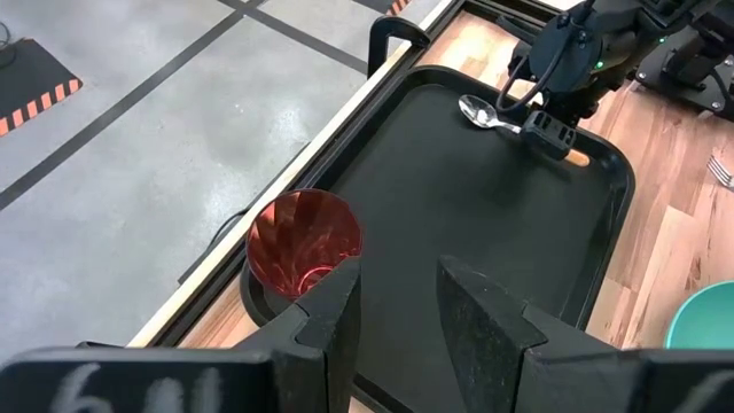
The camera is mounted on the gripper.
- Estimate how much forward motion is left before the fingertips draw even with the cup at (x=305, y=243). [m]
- 0.225 m.
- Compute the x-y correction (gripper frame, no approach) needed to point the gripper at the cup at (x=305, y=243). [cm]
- Left 7.2 cm, down 9.6 cm.
